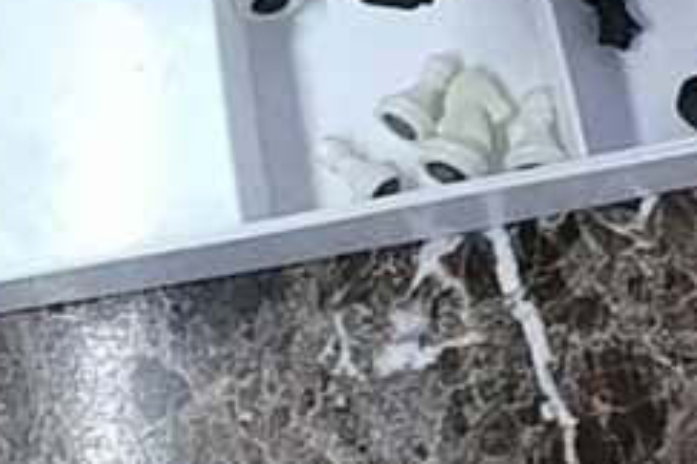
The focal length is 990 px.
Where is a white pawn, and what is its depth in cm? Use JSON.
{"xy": [411, 113], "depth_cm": 24.8}
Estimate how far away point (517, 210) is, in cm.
23.9
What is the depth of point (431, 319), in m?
0.25
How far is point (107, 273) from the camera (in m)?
0.23
